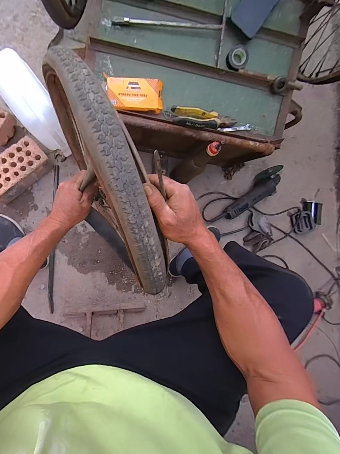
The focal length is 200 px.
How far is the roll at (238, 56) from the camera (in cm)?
56.8
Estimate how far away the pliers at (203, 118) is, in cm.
57.3
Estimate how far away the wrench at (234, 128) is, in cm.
60.2
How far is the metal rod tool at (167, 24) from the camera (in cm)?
53.3
